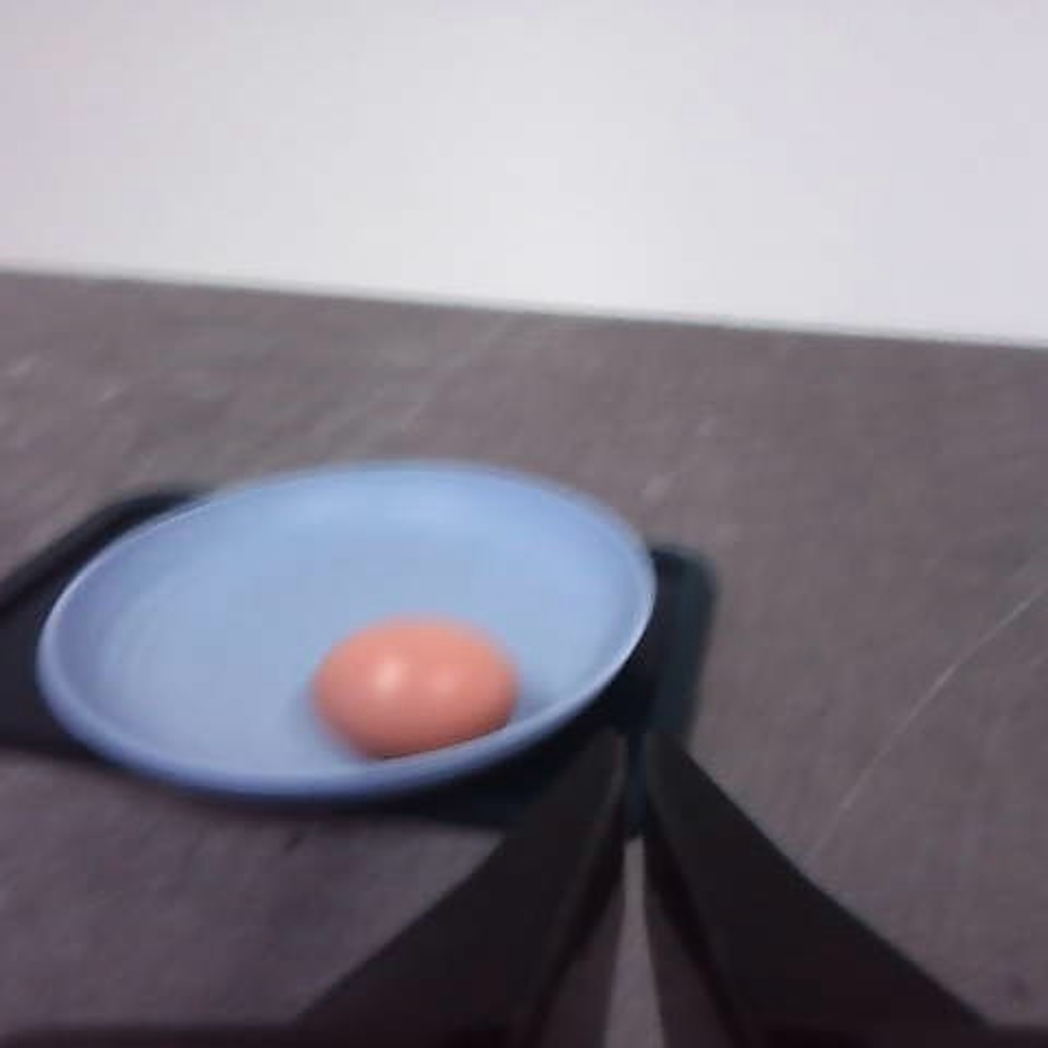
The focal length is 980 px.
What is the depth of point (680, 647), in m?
0.363
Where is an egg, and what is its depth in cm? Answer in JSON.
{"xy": [409, 686], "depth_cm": 28.3}
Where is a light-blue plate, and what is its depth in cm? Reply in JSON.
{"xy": [182, 649], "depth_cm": 34.6}
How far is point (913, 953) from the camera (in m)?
0.259
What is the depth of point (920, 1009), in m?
0.067
